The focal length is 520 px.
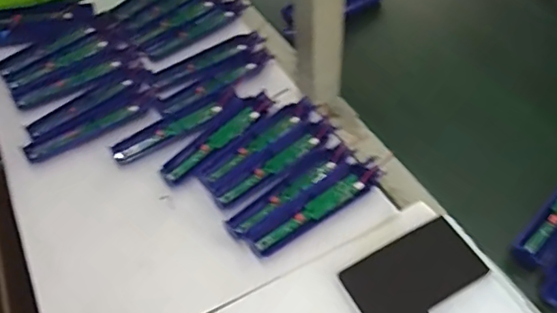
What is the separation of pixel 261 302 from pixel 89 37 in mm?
470

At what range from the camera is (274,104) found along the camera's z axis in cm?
65.0

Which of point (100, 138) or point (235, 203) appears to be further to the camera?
point (100, 138)

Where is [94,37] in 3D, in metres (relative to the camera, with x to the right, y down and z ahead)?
(-0.267, -0.172, 0.751)

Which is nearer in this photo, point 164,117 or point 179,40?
point 164,117

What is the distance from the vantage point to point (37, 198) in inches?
22.68

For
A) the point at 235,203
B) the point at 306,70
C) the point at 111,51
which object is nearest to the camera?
the point at 235,203

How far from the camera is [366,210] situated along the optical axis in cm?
55.9

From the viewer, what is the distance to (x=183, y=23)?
77.8cm

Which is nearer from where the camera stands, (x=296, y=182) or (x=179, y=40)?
(x=296, y=182)

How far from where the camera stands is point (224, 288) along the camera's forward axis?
511 millimetres

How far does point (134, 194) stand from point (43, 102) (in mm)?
201

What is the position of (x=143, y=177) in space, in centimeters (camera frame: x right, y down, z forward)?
(-15.5, 2.4, 59.8)

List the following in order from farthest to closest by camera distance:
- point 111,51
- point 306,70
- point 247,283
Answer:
point 111,51
point 306,70
point 247,283

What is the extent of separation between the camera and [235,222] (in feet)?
1.814

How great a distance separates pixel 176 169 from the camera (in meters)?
0.596

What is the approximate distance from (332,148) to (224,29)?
0.922 feet

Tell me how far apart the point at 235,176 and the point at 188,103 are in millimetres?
136

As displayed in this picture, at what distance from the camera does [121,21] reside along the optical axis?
77.6 centimetres

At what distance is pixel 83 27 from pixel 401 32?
0.489m

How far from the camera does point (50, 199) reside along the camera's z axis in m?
0.575

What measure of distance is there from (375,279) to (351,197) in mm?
95

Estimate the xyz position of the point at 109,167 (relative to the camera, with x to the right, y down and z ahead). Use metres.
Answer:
(-0.197, 0.013, 0.604)
